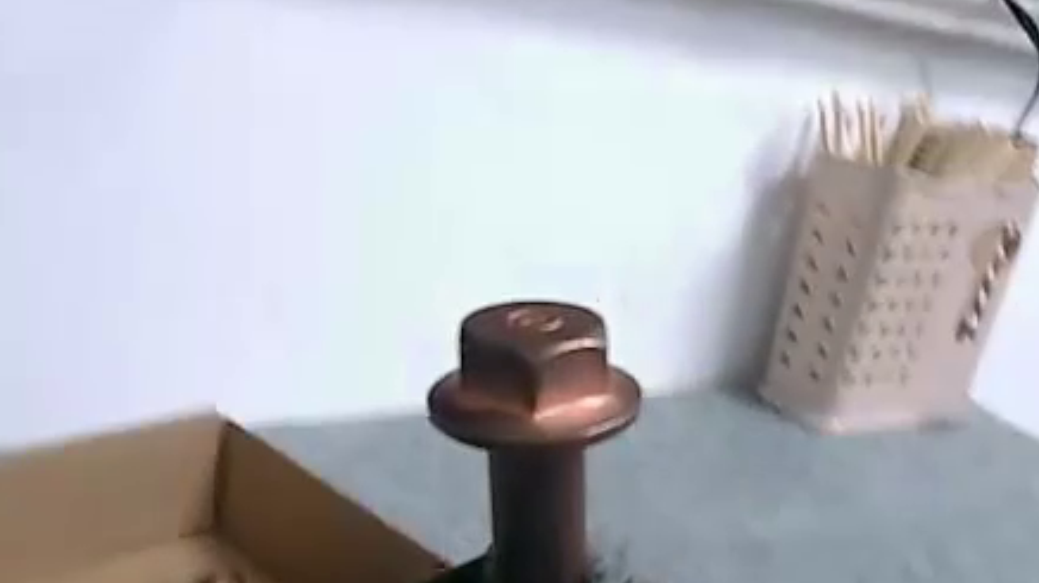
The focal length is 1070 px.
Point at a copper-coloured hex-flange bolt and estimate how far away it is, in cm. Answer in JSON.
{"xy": [536, 393], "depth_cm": 10.3}
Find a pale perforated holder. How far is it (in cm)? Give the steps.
Location: (904, 255)
Endpoints: (867, 430), (925, 175)
Size in pixels = √((925 - 867)² + (430 - 175)²) = 262 px
Actual size ≈ 16.6 cm
Depth = focal length · actual size / size in pixels = 1070 · 16.6 / 262 = 67.8 cm
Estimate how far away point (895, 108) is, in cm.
69.6
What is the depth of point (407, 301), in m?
0.544
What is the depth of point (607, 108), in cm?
56.7
